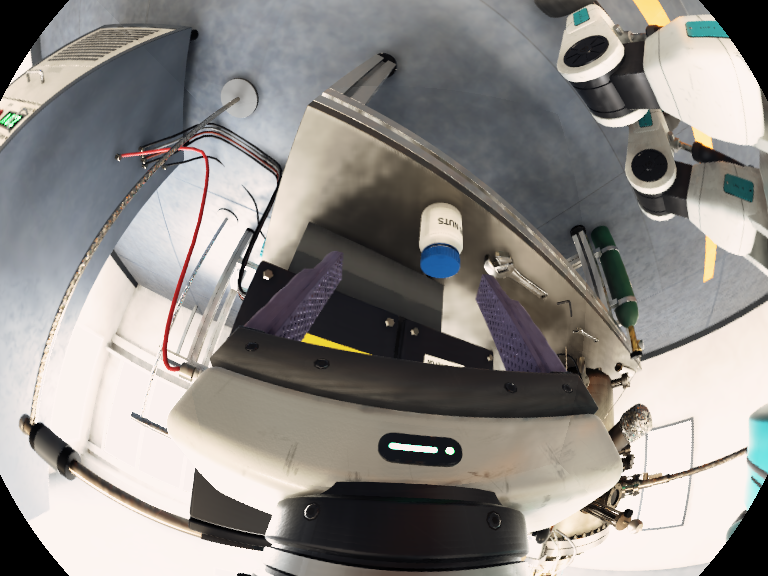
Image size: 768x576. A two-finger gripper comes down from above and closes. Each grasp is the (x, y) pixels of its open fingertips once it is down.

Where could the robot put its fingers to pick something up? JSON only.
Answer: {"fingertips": [[413, 246], [469, 248]]}

